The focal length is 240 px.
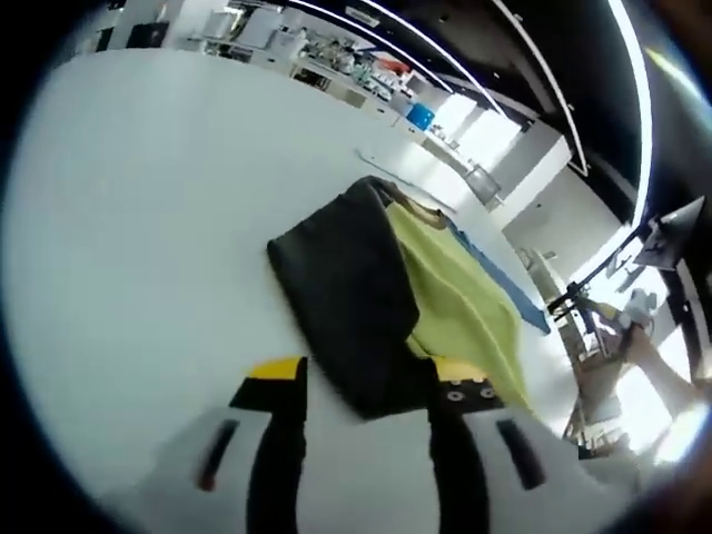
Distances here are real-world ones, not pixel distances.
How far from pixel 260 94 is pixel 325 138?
224 mm

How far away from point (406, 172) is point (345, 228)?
35.4 cm

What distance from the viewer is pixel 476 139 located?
5061 millimetres

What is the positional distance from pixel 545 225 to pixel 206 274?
5.568m

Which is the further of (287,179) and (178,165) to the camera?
(287,179)

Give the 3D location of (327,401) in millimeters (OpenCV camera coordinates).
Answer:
(-22, 82, 117)

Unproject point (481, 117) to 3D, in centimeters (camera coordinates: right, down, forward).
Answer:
(321.9, -395.0, 502.9)

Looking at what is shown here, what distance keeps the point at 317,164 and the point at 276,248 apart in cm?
18.0

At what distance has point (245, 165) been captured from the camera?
20.9 centimetres

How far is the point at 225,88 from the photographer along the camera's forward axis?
324 mm

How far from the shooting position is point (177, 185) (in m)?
0.142

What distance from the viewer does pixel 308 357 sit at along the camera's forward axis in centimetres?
13.0

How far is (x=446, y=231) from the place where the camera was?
0.398 metres

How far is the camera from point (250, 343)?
4.52 inches

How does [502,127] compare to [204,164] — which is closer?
[204,164]

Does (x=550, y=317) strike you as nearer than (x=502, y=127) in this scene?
Yes

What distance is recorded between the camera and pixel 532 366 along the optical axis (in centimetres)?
29.6
